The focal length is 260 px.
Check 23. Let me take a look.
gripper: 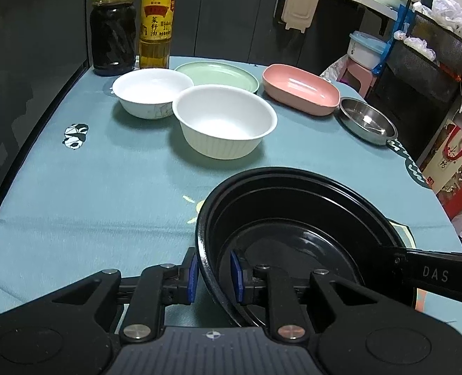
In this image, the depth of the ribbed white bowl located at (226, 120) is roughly 13.0 inches.
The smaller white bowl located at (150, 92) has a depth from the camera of 13.5 inches.
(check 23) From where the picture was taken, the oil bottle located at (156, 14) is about 13.4 inches away.
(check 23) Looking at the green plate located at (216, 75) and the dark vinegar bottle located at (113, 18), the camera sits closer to the dark vinegar bottle.
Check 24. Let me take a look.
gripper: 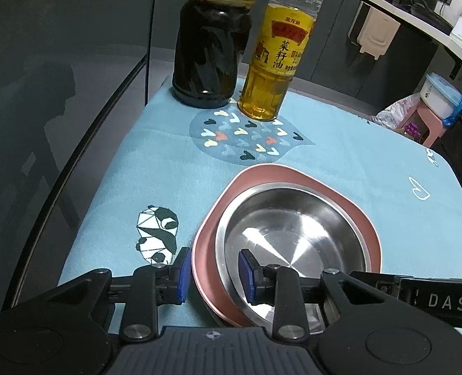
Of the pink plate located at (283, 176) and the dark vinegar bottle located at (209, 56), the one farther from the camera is the dark vinegar bottle.
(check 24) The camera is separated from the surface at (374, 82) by 54.5 inches.
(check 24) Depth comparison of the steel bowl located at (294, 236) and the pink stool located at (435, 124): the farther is the pink stool.
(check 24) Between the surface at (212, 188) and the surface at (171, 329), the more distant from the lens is the surface at (212, 188).
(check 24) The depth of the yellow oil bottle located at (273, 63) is 10.4 inches.
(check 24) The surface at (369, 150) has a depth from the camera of 13.9 inches.
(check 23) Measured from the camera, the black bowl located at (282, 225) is 8.8 inches away.
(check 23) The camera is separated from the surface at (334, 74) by 52.1 inches.
